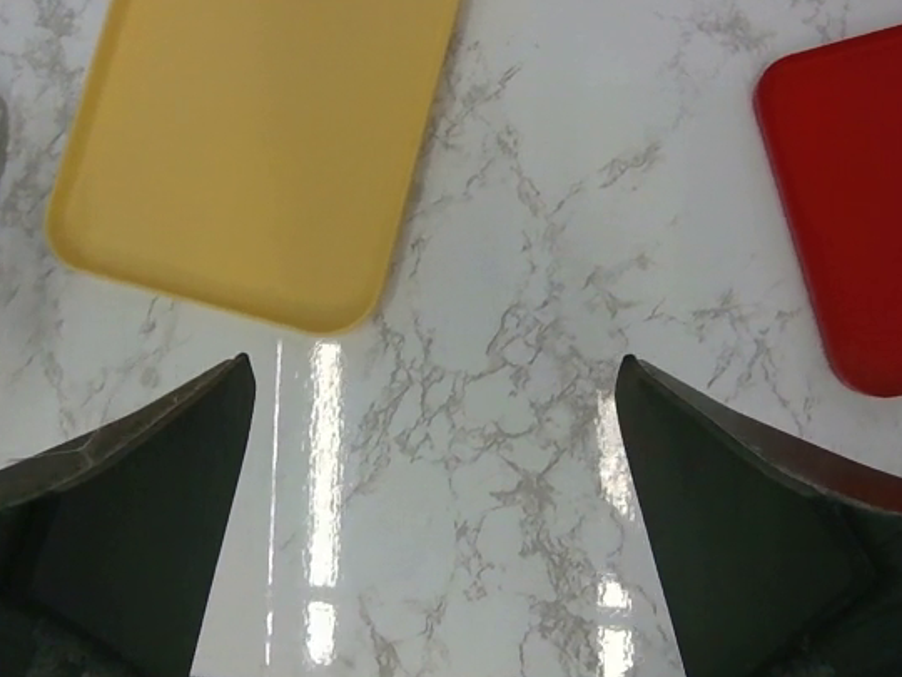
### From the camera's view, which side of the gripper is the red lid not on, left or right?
left

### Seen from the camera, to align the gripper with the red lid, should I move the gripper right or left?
right

